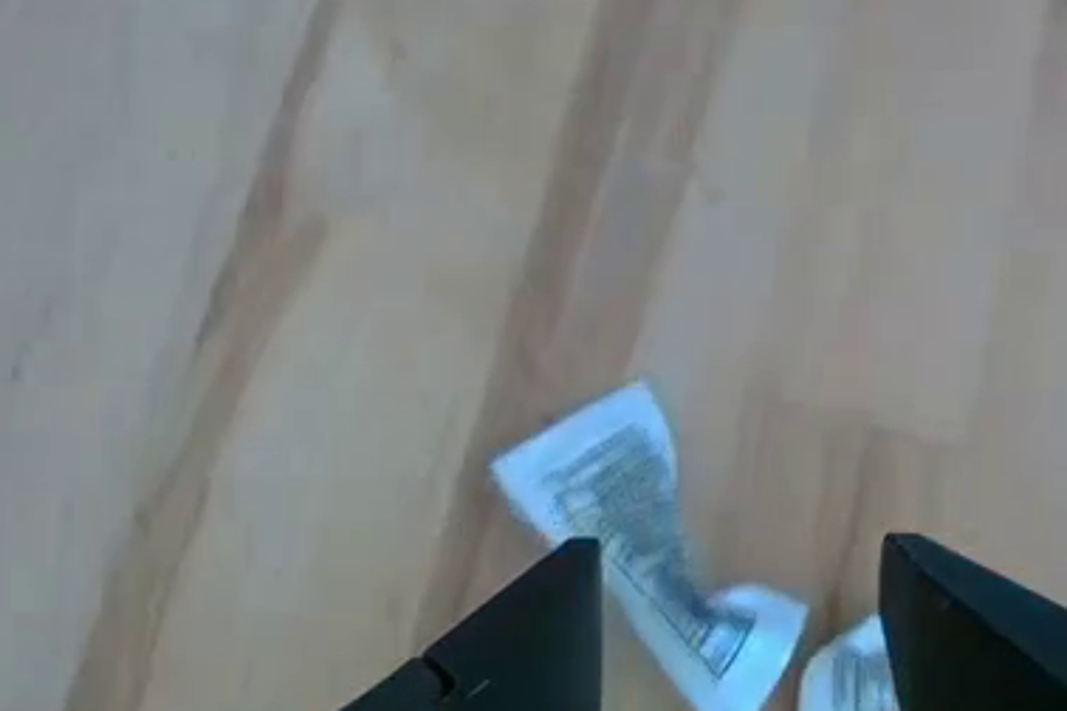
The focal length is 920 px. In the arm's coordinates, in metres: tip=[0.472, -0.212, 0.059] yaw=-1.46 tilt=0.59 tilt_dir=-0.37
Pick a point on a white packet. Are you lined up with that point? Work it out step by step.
White packet: pixel (582, 478)
Going straight down, the gripper lands at: (623, 566)
Offset right in the picture ≈ -0.007 m
Offset up in the picture ≈ 0.015 m
Picture right, in the arm's axes = (cos(yaw), sin(yaw)) = (cos(-1.46), sin(-1.46)) = (0.111, -0.994)
Picture up, in the arm's axes = (-sin(yaw), cos(yaw)) = (0.994, 0.111)
Move = offset right × picture right + offset up × picture up = -0.007 × (0.111, -0.994) + 0.015 × (0.994, 0.111) = (0.014, 0.009) m
New position = tip + move = (0.472, -0.212) + (0.014, 0.009) = (0.486, -0.203) m
Length of the move = √(0.014² + 0.009²) = 0.017 m
Lined up (within 0.02 m)? 0.017 < 0.02, so yes
